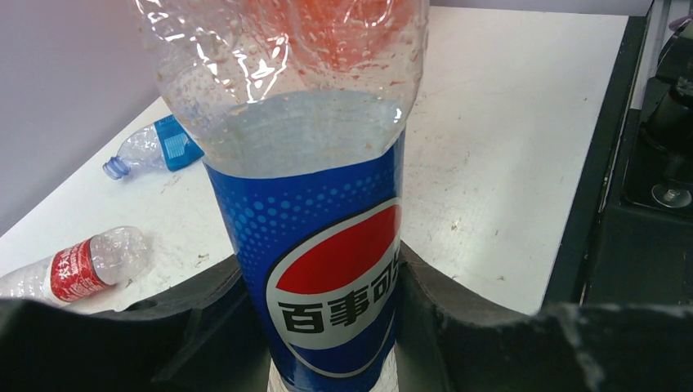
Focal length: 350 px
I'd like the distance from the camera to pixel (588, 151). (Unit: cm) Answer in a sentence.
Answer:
The depth is 39.4 cm.
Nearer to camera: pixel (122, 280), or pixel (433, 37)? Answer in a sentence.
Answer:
It's pixel (122, 280).
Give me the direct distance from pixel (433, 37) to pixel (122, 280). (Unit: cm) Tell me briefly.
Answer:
57.8 cm or so.
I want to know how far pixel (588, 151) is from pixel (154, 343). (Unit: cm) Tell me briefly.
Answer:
Somewhere around 46.4 cm.
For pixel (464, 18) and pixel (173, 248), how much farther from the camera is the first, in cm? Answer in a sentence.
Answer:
It's 15.4 cm farther away.
